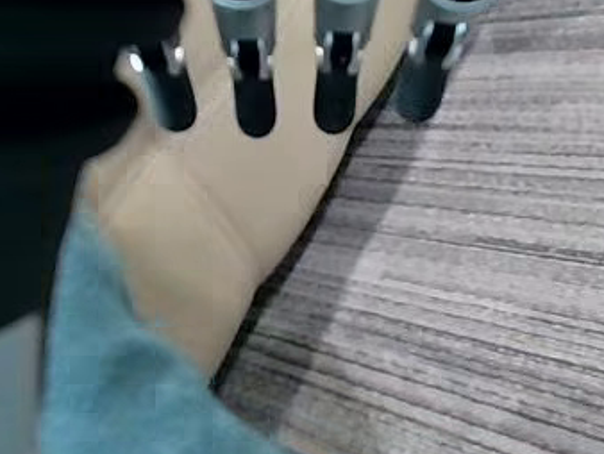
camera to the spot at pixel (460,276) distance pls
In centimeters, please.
43.2 centimeters.
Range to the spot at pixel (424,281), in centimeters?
44.1 centimeters.
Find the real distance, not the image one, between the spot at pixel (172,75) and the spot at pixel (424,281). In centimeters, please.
33.3 centimeters.
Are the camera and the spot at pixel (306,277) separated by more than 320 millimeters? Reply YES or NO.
YES.
